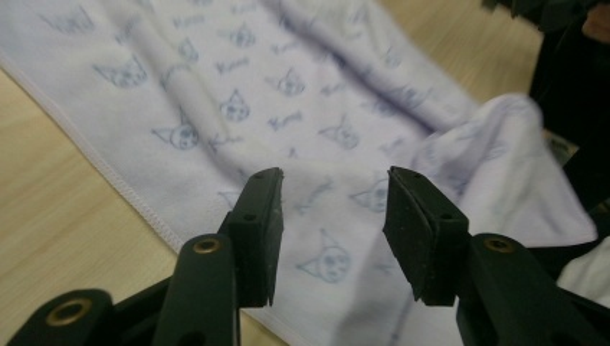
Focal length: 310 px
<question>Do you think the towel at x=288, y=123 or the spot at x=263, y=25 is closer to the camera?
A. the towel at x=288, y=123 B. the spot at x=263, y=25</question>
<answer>A</answer>
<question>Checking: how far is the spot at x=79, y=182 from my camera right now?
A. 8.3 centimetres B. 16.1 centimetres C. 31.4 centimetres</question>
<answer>B</answer>
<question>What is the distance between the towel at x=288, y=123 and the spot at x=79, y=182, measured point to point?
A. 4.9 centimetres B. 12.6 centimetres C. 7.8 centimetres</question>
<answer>B</answer>
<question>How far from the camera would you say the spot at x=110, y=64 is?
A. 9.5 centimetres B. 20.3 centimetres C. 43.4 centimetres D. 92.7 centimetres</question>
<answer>B</answer>
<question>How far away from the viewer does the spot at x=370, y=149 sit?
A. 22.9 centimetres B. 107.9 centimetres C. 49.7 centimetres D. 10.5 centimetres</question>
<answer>A</answer>
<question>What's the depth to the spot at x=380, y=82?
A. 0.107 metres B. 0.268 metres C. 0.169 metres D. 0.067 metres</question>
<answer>B</answer>
